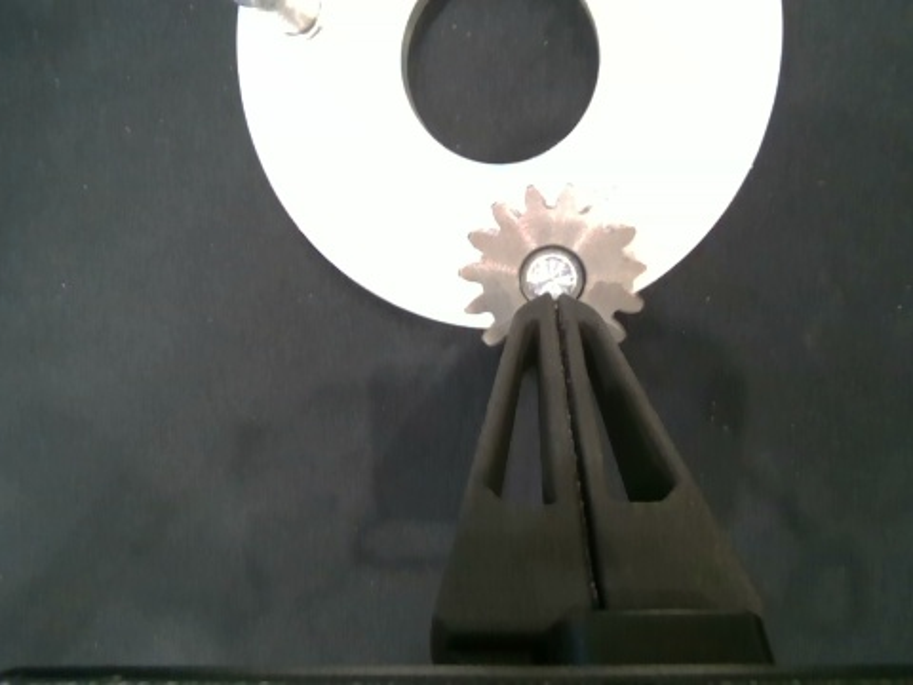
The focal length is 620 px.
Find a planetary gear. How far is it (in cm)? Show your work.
Position in the image: (552, 278)
Opposite edges: (464, 266), (637, 261)
Size in the image = √((637 − 464)² + (266 − 261)²) = 173 px
Physical size ≈ 3.9 cm
Distance = focal length × physical size ÷ size in the image = 620 × 3.9 ÷ 173 = 14.0 cm
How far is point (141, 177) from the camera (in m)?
0.178
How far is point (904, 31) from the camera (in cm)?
15.1
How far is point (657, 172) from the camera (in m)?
0.154
